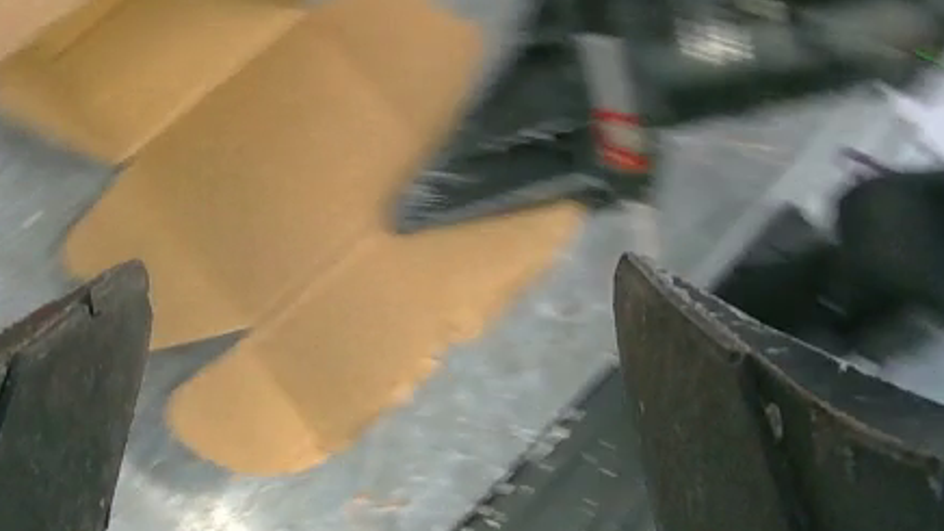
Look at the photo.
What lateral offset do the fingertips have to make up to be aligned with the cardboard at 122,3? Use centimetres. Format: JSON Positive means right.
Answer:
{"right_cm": -11.3}
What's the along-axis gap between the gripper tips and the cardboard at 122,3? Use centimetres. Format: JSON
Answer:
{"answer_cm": 20.8}
